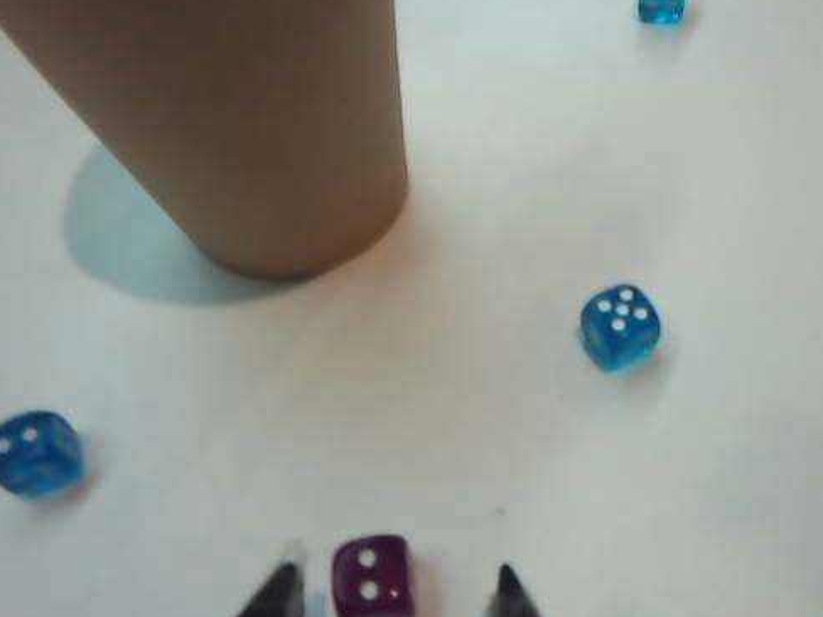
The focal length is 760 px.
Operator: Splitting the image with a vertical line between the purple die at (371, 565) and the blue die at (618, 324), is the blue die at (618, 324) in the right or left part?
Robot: right
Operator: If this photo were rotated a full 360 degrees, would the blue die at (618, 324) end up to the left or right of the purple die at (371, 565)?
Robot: right
